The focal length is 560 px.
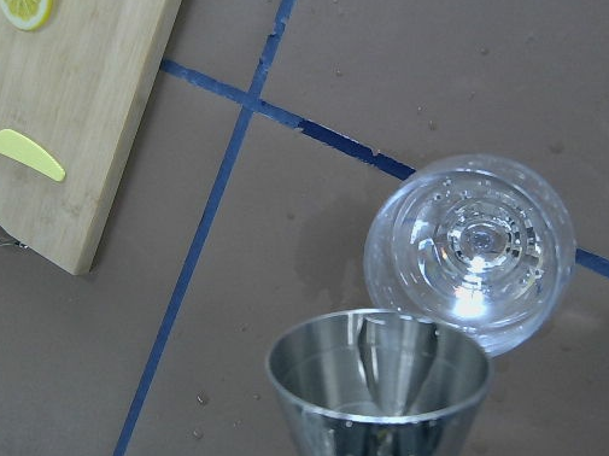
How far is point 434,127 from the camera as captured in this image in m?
0.374

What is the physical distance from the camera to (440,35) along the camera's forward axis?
0.368 metres

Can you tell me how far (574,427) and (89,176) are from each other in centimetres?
40.1

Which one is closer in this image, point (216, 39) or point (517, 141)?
point (517, 141)

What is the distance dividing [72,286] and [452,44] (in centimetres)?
36.7

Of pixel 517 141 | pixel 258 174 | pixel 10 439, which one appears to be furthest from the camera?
pixel 10 439

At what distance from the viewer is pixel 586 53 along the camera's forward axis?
0.336 m

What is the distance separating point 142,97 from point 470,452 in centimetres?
35.7

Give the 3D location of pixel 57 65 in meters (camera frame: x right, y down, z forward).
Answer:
(-0.198, -0.130, 0.466)

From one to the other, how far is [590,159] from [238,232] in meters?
0.249

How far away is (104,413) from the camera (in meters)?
0.493

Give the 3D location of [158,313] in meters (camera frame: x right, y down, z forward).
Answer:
(-0.120, 0.070, 0.465)

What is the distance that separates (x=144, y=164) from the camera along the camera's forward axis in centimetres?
46.1

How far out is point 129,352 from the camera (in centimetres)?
47.8

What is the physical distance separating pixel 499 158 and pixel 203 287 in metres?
0.243

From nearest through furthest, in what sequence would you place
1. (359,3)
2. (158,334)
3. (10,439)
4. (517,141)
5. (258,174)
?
(517,141), (359,3), (258,174), (158,334), (10,439)

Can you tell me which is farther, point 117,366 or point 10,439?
point 10,439

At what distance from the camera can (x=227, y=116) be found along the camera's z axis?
430mm

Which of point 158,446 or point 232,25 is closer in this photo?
point 232,25

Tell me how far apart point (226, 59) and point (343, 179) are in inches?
5.04

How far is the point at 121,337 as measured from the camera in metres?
0.481

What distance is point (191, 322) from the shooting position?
0.454 meters

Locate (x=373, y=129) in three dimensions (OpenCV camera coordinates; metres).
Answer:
(0.048, -0.068, 0.389)
